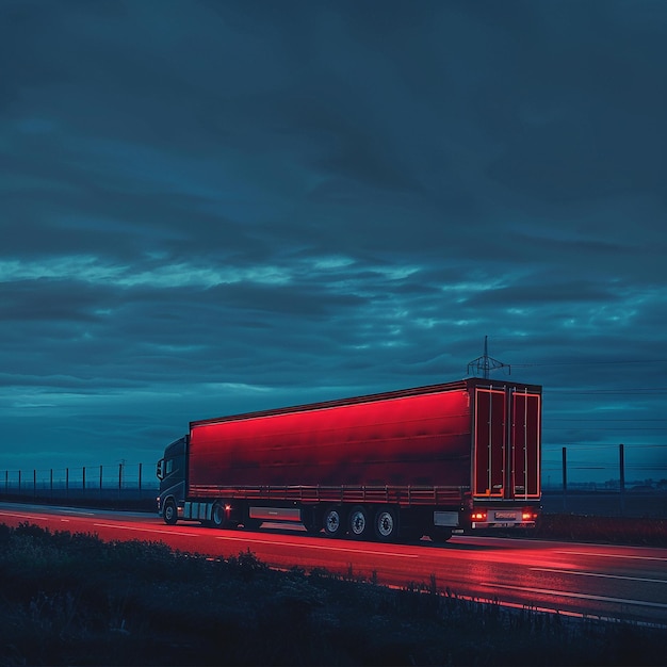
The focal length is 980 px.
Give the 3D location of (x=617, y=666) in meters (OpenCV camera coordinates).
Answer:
(2.40, 2.81, 8.27)

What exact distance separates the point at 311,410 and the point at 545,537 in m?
8.11

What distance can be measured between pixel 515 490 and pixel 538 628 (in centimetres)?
1618

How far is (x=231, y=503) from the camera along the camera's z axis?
115 feet

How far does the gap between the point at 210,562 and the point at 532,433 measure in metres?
13.8

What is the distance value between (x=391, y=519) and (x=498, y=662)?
735 inches

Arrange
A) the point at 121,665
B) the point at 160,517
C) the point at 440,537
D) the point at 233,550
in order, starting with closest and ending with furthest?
the point at 121,665
the point at 233,550
the point at 440,537
the point at 160,517

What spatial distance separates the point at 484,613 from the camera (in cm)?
1088

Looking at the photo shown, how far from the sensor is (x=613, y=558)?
2075cm

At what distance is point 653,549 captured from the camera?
2414 cm

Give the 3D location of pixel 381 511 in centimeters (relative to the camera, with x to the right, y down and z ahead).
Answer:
(135, 498, 2731)

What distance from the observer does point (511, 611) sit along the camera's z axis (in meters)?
12.4

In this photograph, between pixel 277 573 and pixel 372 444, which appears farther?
pixel 372 444

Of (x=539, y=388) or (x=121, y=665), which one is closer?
(x=121, y=665)

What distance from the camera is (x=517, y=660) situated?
27.2 feet

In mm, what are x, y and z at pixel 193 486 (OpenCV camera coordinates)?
(-5400, 5893, 37750)

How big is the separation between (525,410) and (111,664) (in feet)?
64.4

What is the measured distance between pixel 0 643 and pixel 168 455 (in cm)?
3229

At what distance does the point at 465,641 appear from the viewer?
8.84m

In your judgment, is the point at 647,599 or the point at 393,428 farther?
the point at 393,428

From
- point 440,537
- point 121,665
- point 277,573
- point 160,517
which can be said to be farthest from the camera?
point 160,517

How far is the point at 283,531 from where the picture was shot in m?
33.6

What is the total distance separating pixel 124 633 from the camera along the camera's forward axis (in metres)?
8.89
